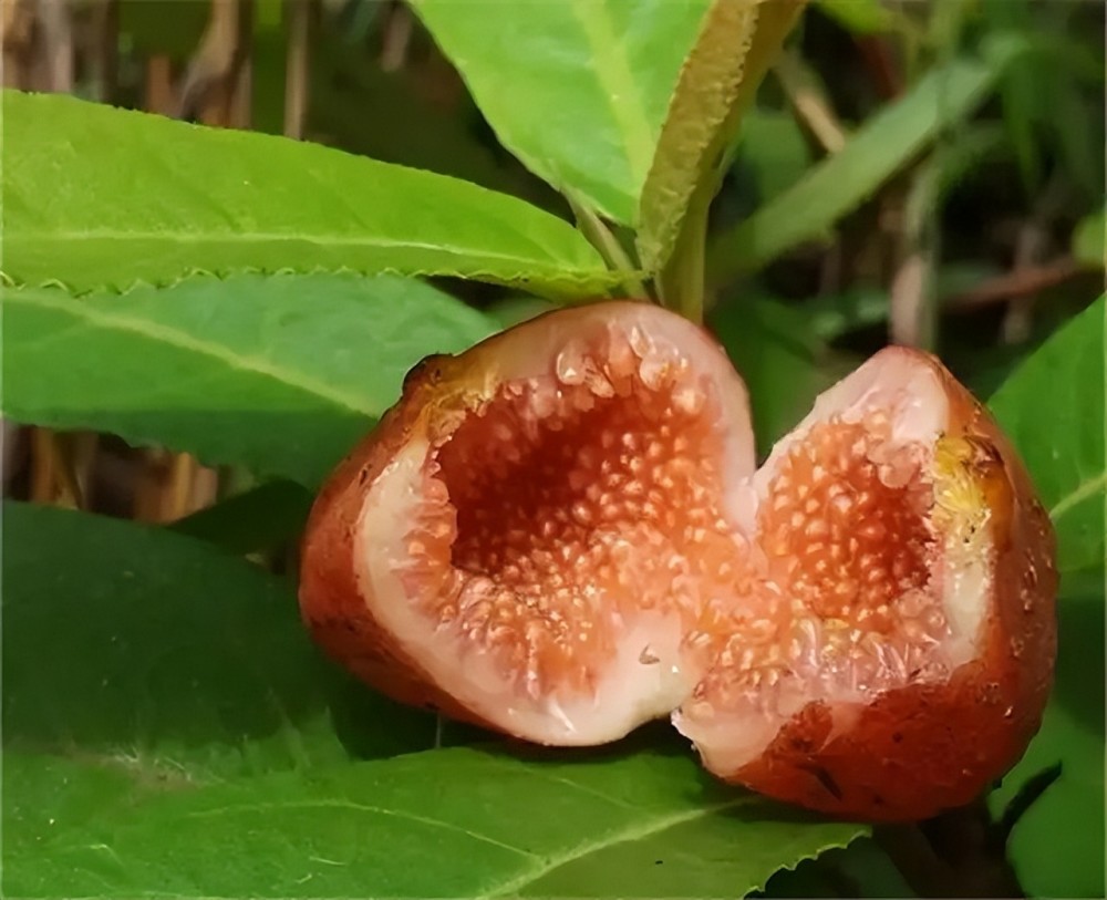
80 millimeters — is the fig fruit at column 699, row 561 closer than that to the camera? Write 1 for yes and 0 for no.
0
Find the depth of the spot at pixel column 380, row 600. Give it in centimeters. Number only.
11.4
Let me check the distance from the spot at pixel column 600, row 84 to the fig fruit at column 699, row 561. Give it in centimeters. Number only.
2.8
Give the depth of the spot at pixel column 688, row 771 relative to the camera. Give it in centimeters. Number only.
11.8
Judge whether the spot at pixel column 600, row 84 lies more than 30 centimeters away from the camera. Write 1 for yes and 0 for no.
0
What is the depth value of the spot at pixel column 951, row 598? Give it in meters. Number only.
0.107
